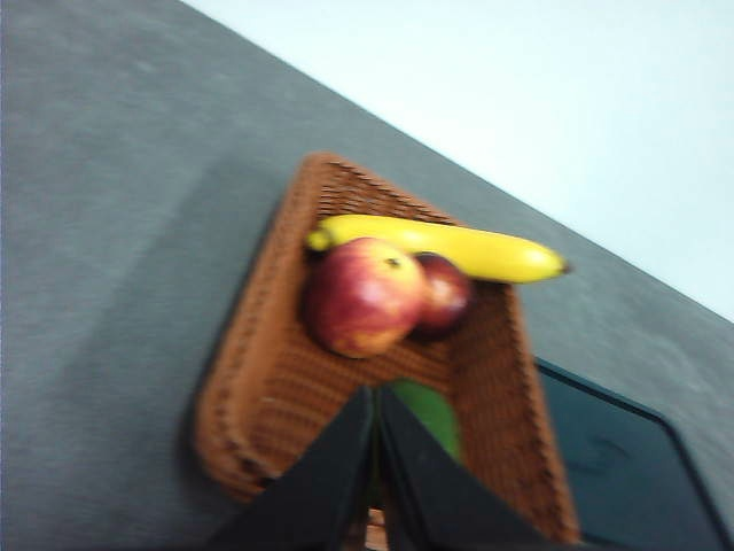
Q1. the camera and the spot at pixel [172, 133] more than 80 cm apart?
A1. nope

Q2. What distance separates the spot at pixel [713, 62] from the camera? Tell me briefly.
A2. I'd estimate 63.0 cm.

Q3. I'd like the distance from the camera to the spot at pixel [289, 107]. Tell me briefly.
A3. The camera is 59.1 cm from the spot at pixel [289, 107].

Q4. What's the camera depth reading for the spot at pixel [570, 310]? Tell me briefly.
A4. 59.7 cm.

Q5. Looking at this photo, would you say the spot at pixel [359, 195] is nearer to the camera than the spot at pixel [213, 472]?
A5. nope

Q6. Find the depth of the spot at pixel [200, 214]. Tell me briefly.
A6. Roughly 37.2 cm.

